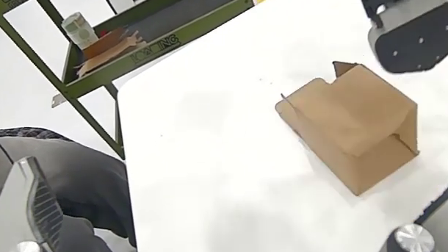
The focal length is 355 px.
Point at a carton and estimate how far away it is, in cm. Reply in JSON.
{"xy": [356, 122], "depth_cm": 33.0}
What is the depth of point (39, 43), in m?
2.518
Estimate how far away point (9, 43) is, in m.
2.789
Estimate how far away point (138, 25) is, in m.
1.220
